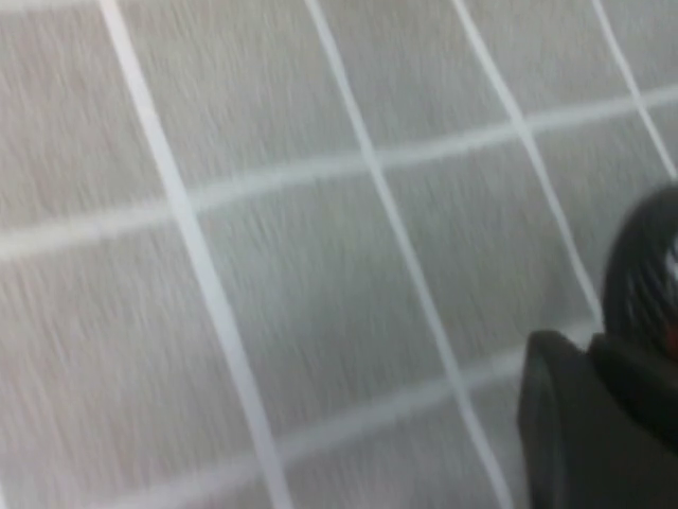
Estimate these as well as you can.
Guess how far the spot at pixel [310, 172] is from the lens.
12.4 cm.
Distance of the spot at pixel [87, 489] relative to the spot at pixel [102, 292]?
3.1 cm.
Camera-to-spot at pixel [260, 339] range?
11.3 cm.
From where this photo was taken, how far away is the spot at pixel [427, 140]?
13.4 cm.
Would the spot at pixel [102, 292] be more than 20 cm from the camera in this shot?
Nope.
